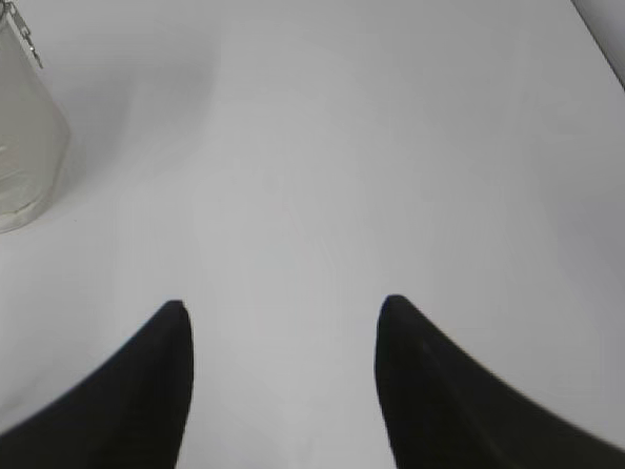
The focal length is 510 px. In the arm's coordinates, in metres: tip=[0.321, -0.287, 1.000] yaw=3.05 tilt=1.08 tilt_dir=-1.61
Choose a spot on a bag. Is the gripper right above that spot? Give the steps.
Bag: pixel (8, 126)
Going straight down, the gripper lands: below the picture
Offset right in the picture ≈ -0.219 m
Offset up in the picture ≈ 0.256 m
Picture right, in the arm's axes = (cos(yaw), sin(yaw)) = (cos(3.05), sin(3.05)) = (-0.996, 0.091)
Picture up, in the arm's axes = (-sin(yaw), cos(yaw)) = (-0.091, -0.996)
Move = offset right × picture right + offset up × picture up = -0.219 × (-0.996, 0.091) + 0.256 × (-0.091, -0.996) = (0.195, -0.275) m
New position = tip + move = (0.321, -0.287) + (0.195, -0.275) = (0.516, -0.562) m
Distance to move = √(0.195² + (-0.275)²) = 0.337 m
Lined up (within 0.02 m)? 0.337 ≥ 0.02, so no
